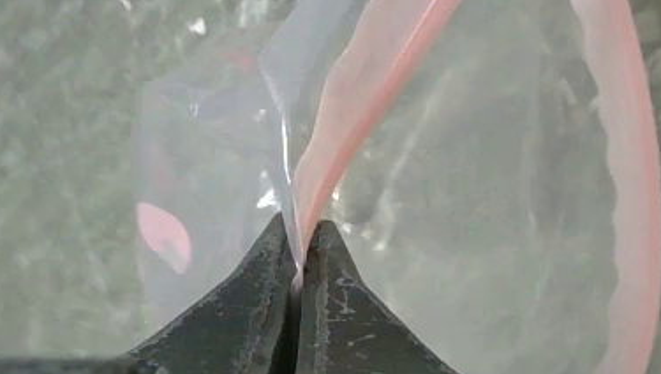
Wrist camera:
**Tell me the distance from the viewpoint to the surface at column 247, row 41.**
Roughly 0.475 metres.

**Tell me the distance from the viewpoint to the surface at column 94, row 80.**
Roughly 0.533 metres.

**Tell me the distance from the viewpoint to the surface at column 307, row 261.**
Roughly 0.116 metres.

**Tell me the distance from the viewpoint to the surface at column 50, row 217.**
Roughly 0.530 metres.

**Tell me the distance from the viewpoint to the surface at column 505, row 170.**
Roughly 0.389 metres.

